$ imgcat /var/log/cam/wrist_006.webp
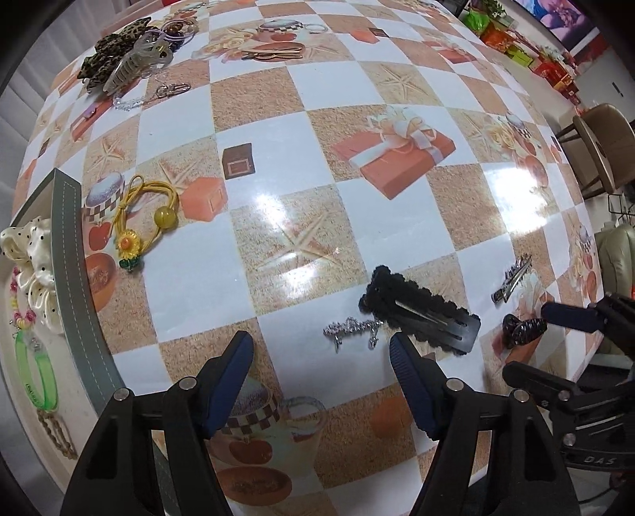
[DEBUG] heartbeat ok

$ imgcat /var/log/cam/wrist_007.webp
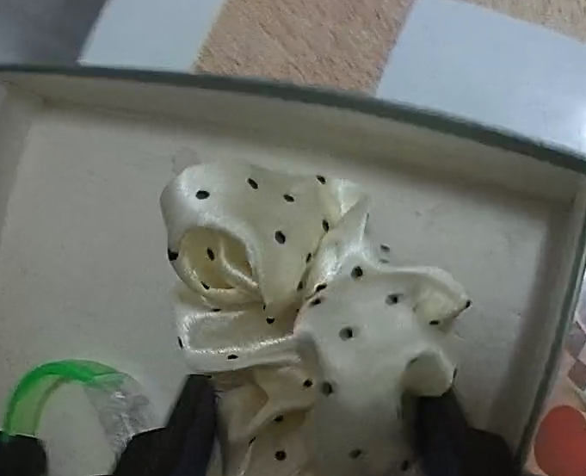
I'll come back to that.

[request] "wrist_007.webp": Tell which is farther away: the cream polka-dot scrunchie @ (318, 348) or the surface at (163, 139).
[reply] The surface at (163, 139)
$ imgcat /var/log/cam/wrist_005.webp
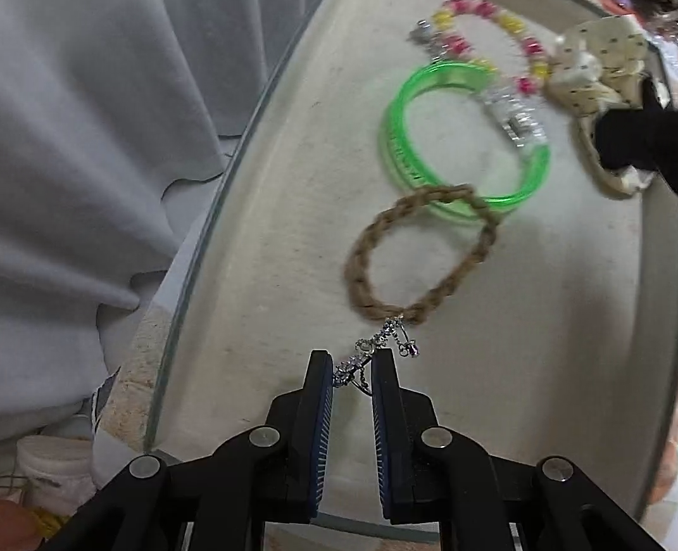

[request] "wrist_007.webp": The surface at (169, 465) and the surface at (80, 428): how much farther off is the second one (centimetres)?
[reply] 9.0 centimetres
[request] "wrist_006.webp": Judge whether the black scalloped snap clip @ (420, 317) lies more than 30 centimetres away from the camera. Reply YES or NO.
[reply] NO
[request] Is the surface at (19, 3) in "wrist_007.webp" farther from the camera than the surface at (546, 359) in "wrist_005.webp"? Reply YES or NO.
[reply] YES
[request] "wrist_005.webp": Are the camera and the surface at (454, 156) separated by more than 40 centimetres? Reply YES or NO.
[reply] NO
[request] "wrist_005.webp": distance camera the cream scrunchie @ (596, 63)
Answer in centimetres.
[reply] 15.5 centimetres
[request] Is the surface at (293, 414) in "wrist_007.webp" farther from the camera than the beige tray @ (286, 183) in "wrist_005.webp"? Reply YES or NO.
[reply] NO
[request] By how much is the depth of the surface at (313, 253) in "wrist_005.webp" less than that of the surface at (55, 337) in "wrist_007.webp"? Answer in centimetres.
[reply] 2.5 centimetres
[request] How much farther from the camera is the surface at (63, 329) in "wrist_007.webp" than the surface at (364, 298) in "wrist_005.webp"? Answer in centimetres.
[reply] 2.8 centimetres
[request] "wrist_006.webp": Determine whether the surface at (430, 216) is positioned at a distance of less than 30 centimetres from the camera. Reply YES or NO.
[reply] YES
